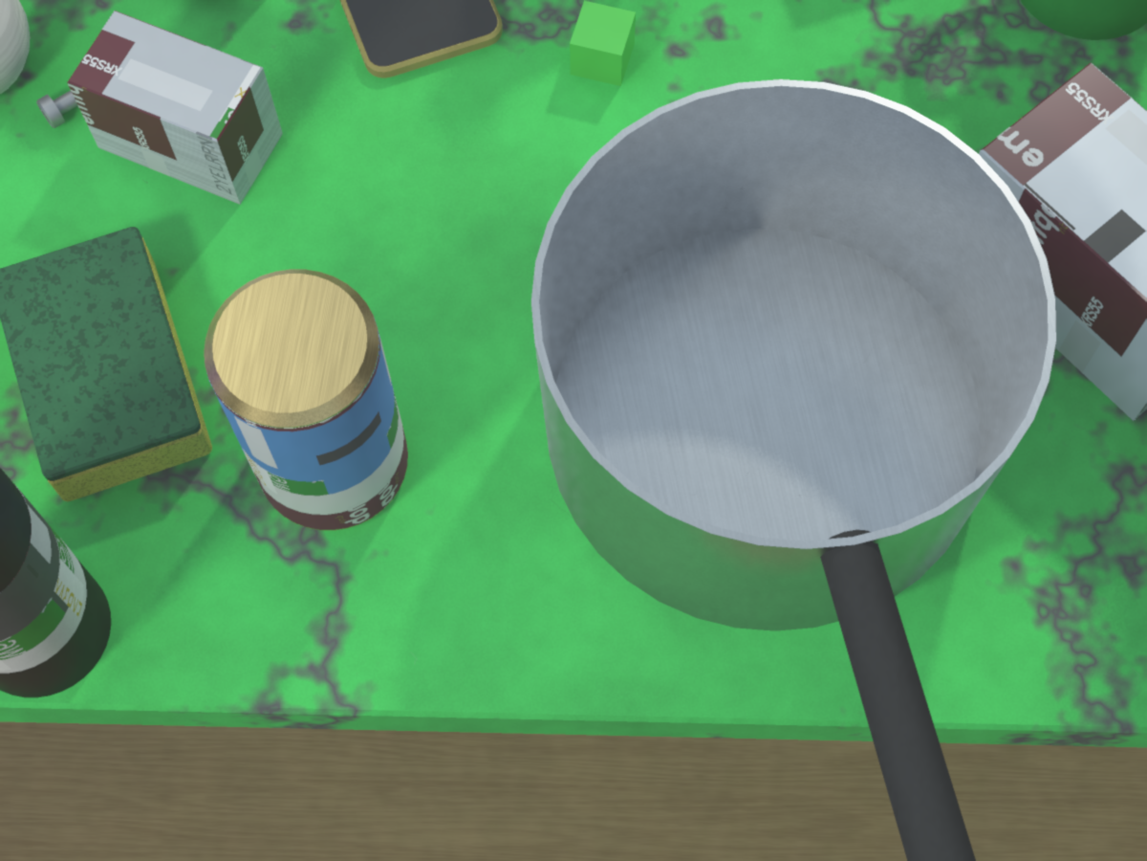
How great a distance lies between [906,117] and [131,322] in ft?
1.117

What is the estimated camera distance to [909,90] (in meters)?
0.841

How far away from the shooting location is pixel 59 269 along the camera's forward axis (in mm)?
772

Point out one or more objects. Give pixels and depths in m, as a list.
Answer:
- block (602,43): 0.822 m
- can (309,397): 0.647 m

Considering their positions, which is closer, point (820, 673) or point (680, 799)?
point (820, 673)

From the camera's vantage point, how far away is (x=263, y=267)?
0.807 m

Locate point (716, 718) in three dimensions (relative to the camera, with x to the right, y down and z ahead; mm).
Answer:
(59, 119, 723)

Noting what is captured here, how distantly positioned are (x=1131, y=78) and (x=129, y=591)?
524 millimetres

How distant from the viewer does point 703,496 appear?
75.7 centimetres

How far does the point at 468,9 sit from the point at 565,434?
0.281m

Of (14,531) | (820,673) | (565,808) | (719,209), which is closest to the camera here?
(14,531)

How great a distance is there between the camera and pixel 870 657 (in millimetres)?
608

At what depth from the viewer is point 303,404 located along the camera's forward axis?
25.45 inches

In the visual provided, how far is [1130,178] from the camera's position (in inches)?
28.60

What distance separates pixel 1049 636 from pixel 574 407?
22.5 centimetres

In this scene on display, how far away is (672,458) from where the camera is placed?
764 millimetres

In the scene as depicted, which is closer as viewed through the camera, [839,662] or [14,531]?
[14,531]

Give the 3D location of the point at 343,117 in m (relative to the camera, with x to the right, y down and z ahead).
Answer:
(-0.110, -0.150, 0.838)
